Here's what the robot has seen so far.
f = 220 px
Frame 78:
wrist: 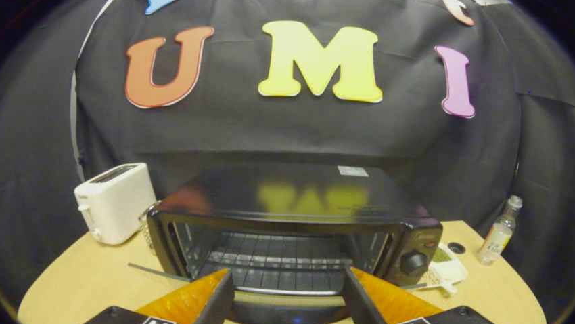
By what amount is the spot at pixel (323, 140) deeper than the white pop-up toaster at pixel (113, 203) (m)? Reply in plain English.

The spot at pixel (323, 140) is farther by 0.187 meters.

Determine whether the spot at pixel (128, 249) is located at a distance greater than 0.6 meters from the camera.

no

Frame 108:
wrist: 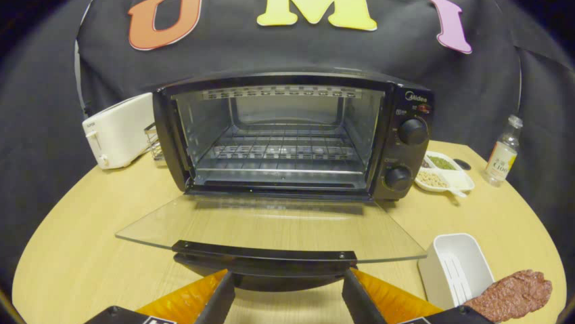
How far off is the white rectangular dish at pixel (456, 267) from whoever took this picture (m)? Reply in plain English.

I'd estimate 0.168 meters.

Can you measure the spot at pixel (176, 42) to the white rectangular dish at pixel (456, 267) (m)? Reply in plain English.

Roughly 0.920 meters in a straight line.

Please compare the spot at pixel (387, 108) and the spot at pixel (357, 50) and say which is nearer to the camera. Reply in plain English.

The spot at pixel (387, 108) is closest.

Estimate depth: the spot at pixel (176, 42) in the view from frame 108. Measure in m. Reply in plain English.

That's 0.547 meters.

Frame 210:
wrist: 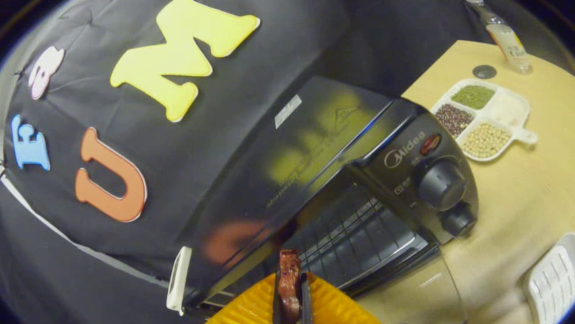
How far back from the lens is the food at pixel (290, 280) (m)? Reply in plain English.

0.111 meters.

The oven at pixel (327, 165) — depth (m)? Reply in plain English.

Maybe 0.127 meters.

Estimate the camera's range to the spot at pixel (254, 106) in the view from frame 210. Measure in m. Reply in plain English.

Around 0.504 meters.

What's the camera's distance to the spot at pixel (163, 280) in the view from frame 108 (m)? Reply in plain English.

The depth is 0.169 meters.

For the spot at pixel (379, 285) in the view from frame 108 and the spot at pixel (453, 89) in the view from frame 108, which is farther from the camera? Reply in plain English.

The spot at pixel (453, 89) in the view from frame 108 is the more distant one.

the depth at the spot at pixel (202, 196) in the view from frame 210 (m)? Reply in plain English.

Somewhere near 0.584 meters.

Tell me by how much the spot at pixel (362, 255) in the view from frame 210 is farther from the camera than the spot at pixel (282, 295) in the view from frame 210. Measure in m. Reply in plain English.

It's 0.130 meters farther away.

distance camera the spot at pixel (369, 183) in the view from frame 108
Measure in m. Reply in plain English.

That's 0.247 meters.

